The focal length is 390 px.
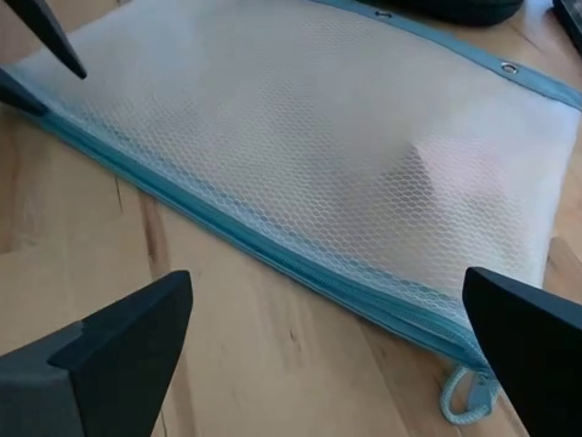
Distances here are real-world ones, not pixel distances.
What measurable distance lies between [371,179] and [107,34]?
22.5cm

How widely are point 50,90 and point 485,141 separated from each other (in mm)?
280

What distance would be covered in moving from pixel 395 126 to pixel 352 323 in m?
0.127

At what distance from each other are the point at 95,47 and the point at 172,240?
0.563ft

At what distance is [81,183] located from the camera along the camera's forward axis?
0.725 feet

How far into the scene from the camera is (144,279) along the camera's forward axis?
0.192 meters

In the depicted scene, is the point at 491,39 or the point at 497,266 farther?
the point at 491,39

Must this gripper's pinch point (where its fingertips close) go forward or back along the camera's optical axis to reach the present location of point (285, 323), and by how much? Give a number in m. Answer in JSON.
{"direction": "forward", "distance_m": 0.076}

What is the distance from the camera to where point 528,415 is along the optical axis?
8.2 centimetres

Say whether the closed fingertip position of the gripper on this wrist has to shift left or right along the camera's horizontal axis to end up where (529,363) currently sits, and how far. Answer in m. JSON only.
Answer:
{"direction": "right", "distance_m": 0.038}

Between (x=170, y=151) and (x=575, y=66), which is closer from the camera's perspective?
(x=170, y=151)

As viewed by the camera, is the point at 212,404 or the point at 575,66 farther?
the point at 575,66

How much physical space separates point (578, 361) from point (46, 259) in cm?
21.4

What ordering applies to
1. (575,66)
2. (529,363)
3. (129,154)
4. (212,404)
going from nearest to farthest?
(529,363)
(212,404)
(129,154)
(575,66)

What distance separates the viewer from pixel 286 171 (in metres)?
0.226

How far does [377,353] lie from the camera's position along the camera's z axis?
17.9 centimetres

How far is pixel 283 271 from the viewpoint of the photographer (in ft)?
0.647

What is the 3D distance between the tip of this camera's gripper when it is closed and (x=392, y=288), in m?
0.083

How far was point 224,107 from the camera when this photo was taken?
9.98 inches

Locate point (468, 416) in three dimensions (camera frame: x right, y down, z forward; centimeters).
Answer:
(7.6, 8.5, 16.6)

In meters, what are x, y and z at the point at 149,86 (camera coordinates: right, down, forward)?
(-0.094, -0.087, 0.261)

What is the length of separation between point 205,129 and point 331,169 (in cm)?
8.2

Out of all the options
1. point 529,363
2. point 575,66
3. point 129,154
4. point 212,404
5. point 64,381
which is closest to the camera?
point 64,381

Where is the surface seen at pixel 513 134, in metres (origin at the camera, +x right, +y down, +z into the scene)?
(0.143, -0.054, 0.250)

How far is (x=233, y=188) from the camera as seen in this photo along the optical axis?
0.719 feet

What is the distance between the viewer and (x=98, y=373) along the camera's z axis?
0.212ft

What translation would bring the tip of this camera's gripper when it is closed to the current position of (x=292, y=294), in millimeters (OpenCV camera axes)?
(-11, 18, 84)
